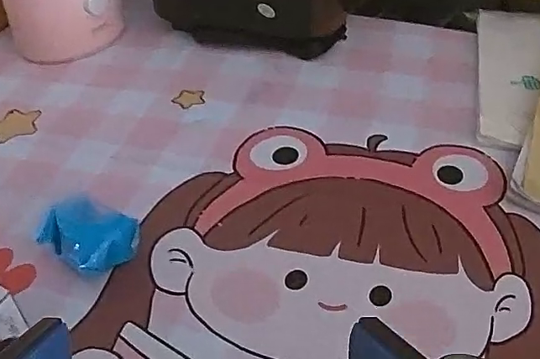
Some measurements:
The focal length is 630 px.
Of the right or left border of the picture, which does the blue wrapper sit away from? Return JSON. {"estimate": "right"}
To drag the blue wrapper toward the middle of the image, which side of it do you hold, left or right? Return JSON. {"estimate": "right"}
